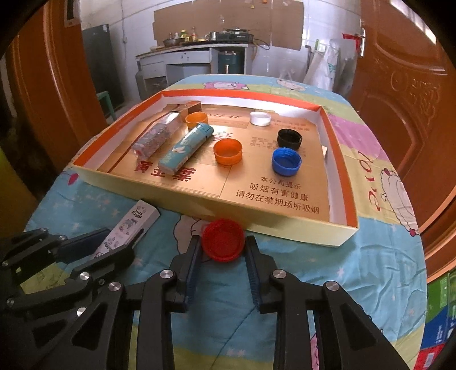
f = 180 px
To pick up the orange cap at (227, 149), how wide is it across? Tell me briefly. Close to 0.030 m.
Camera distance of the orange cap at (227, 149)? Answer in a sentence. It's about 0.187 m away.
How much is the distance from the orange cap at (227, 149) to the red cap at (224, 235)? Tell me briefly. ~0.099 m
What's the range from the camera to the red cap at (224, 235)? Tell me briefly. Somewhere near 0.127 m.
